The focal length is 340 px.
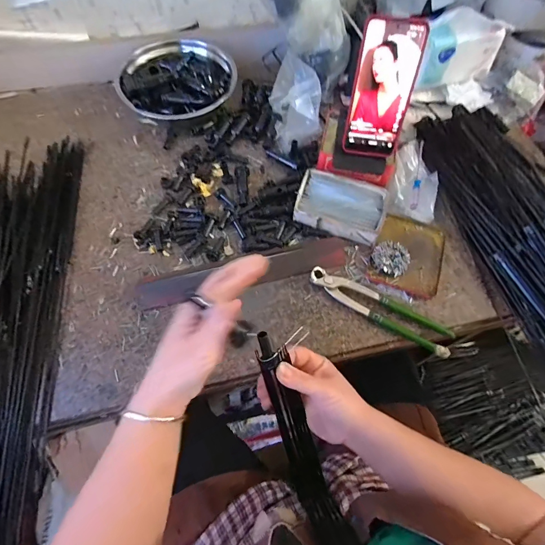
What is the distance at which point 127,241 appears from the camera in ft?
1.641

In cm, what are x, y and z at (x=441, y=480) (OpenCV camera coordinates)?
(16.2, 19.9, 31.9)

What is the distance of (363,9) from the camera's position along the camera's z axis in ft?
2.197

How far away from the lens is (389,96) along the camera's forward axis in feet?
1.493

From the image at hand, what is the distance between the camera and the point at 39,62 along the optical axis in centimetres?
66.9

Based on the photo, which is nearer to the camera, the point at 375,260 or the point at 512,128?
the point at 375,260

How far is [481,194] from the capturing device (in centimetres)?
51.9

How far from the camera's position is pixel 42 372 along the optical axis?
416 mm

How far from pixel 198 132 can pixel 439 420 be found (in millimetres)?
994

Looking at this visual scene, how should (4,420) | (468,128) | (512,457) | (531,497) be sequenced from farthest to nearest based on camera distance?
(512,457)
(468,128)
(4,420)
(531,497)

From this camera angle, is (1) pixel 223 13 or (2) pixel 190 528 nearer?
(2) pixel 190 528

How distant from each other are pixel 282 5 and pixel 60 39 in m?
0.423

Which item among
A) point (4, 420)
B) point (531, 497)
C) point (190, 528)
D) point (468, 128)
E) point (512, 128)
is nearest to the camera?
point (531, 497)

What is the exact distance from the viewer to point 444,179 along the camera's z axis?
1.767ft

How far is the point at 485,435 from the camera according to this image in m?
0.978

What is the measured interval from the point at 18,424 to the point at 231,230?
34.8 centimetres

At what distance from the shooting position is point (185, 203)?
0.530 meters

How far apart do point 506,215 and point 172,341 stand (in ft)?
1.658

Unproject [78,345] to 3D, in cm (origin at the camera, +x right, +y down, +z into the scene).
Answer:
(-24.7, 9.3, 43.3)

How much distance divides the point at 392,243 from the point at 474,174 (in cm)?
18.4

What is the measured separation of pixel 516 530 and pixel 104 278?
0.533 m

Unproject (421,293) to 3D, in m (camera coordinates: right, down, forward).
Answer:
(0.213, 0.030, 0.476)

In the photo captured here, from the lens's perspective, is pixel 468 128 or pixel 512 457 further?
pixel 512 457
